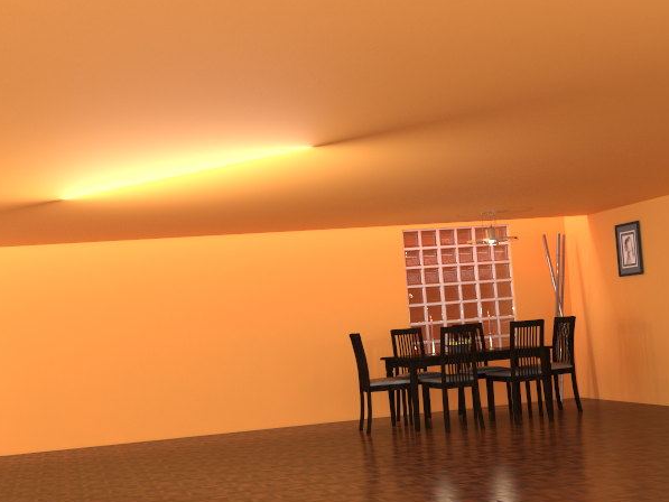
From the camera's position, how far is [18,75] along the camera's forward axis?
3.04 metres

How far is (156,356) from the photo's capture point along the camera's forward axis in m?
8.59

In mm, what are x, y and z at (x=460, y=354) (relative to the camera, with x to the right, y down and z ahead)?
(984, 816, 7818)

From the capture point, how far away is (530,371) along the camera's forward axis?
25.6 feet

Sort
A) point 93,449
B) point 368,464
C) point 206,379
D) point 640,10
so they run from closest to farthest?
point 640,10, point 368,464, point 93,449, point 206,379

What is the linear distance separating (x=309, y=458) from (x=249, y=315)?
249 cm

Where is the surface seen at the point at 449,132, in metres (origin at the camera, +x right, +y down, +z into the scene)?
(0.53, -0.54, 4.61)

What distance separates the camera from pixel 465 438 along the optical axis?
7.05m

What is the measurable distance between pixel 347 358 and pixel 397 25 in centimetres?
640

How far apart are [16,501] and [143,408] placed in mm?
2888

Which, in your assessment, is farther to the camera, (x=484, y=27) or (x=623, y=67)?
(x=623, y=67)

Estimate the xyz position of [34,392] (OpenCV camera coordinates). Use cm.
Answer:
(-255, 120, 829)

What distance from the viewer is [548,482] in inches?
198

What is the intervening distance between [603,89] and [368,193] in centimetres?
267

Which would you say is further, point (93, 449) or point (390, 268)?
point (390, 268)

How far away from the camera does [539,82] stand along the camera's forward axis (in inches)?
148

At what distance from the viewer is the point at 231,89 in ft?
11.3

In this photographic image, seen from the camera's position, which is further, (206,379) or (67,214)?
(206,379)

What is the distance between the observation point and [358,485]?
5.33 meters

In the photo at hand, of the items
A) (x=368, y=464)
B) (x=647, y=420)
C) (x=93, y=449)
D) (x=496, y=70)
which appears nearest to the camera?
(x=496, y=70)

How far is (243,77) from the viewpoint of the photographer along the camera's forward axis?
3307 millimetres

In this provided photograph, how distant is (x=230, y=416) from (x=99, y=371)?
3.98 feet

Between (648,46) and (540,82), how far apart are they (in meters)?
0.47
